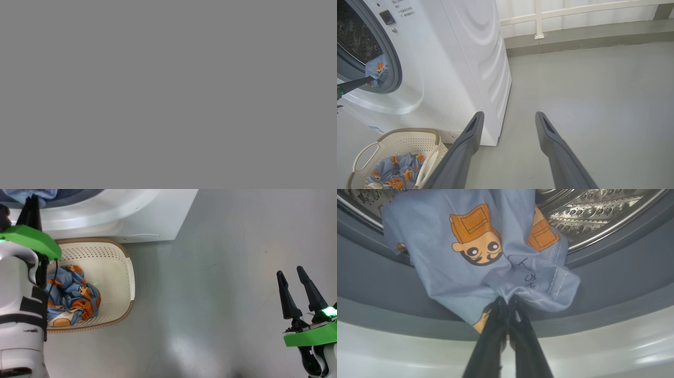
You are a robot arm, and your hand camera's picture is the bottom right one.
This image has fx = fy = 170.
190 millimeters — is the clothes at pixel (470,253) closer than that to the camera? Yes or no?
yes

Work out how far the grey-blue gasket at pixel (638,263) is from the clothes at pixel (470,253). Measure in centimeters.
12.3 centimeters

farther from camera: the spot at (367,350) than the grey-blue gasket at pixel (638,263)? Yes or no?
yes

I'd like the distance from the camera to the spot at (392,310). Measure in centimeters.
11.6 centimeters

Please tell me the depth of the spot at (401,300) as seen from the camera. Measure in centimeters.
12.4 centimeters

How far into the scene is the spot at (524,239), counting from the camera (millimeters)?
140 millimeters

